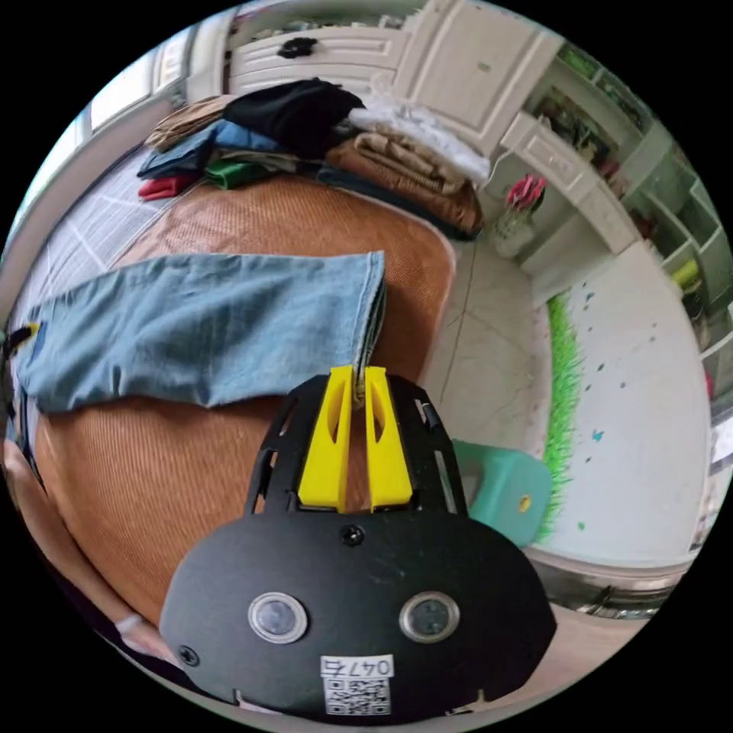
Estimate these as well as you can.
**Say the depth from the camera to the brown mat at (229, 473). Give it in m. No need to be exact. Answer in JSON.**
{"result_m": 0.20}

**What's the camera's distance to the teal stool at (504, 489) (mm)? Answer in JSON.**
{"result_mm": 497}

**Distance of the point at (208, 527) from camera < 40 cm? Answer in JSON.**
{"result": true}

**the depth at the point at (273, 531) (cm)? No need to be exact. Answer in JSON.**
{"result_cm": 4}

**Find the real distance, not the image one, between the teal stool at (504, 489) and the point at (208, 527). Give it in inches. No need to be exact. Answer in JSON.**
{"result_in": 27}

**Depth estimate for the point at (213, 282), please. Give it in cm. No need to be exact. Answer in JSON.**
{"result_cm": 25}

